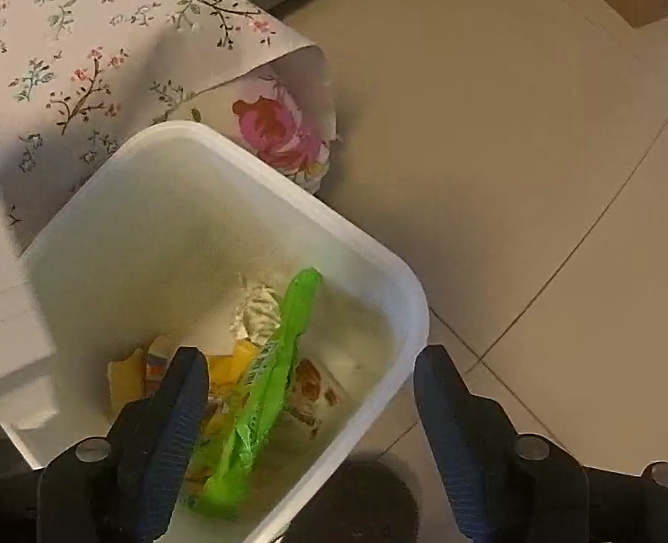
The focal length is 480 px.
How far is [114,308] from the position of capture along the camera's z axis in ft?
1.161

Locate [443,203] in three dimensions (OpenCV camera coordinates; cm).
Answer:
(13.2, -8.0, 56.7)

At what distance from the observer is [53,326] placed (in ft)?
1.003

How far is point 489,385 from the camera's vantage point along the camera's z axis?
1.644 feet

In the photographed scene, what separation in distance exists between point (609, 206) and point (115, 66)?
59.3cm

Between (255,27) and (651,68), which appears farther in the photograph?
(651,68)

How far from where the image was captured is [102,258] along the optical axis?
1.030 feet

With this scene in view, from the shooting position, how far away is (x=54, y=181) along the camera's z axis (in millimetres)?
260

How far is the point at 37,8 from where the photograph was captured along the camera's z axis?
0.280 metres

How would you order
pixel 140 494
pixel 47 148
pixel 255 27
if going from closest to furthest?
pixel 140 494 < pixel 47 148 < pixel 255 27

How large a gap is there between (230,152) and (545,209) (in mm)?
433

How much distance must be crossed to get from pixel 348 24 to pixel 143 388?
22.85 inches

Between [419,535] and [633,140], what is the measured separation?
0.603m

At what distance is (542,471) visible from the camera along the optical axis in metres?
0.071

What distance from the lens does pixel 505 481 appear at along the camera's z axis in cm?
7.2

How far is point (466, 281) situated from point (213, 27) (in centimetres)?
38.6

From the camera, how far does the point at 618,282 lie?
53.2 centimetres

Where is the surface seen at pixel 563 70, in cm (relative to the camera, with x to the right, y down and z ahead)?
(35.9, -30.2, 63.5)

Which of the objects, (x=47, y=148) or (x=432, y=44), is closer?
(x=47, y=148)

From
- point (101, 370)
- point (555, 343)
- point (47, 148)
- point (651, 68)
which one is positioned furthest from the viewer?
point (651, 68)

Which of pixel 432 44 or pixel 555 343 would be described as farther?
pixel 432 44

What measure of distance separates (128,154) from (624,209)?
0.597 metres

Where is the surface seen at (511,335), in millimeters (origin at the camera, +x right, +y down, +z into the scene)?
(201, 75, 517)
